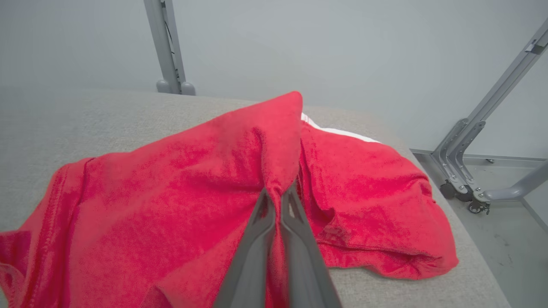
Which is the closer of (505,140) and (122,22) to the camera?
(122,22)

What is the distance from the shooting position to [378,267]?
17.2cm

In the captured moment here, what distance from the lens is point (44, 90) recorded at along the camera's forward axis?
13.04 inches

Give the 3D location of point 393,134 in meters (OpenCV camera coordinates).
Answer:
(0.214, -0.063, 0.371)

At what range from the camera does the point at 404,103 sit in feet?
2.312

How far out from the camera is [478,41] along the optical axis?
558 millimetres

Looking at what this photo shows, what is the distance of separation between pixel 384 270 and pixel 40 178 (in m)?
0.330

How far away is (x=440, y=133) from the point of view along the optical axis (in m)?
0.791

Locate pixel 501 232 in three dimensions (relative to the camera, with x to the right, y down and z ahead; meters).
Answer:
(0.756, 0.205, 0.655)

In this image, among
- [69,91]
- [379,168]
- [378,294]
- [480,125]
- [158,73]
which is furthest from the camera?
[480,125]

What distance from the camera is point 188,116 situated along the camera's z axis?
309mm

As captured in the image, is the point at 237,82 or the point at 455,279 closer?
the point at 455,279

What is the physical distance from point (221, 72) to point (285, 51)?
199mm

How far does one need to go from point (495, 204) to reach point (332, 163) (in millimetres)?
932

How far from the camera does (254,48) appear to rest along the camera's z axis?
58.7 centimetres

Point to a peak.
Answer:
(280,188)

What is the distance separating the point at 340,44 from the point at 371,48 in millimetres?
93

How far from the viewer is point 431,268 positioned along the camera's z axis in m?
0.175
